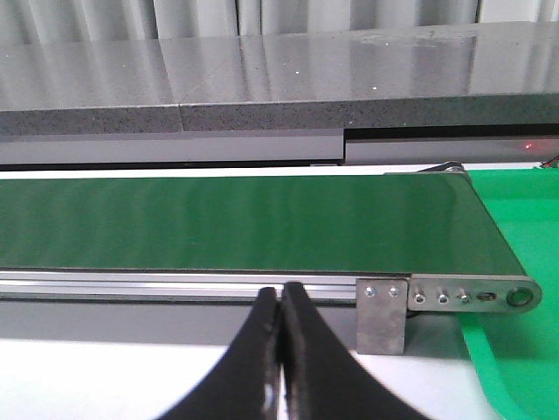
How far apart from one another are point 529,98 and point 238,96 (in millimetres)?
367

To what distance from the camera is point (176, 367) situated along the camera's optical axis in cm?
31.8

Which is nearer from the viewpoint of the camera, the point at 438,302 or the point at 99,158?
the point at 438,302

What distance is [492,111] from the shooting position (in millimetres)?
536

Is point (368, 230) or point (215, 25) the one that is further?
point (215, 25)

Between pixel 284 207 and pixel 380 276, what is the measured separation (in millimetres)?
113

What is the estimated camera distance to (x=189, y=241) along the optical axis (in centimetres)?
33.5

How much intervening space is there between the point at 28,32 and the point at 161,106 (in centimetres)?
93.4

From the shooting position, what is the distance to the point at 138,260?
31.7 centimetres

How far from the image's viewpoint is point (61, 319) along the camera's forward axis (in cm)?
37.1

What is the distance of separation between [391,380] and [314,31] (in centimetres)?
102.3

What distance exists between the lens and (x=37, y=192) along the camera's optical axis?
427mm

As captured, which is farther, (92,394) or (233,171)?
(233,171)

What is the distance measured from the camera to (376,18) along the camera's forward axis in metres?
1.121

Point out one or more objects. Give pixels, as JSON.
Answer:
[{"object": "green tray", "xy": [524, 254]}]

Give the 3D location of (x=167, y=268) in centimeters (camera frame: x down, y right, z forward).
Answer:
(4.9, -7.8, 30.7)

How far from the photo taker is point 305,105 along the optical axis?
560 millimetres

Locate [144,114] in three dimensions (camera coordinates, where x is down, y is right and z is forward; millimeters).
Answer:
(-117, -180, 589)
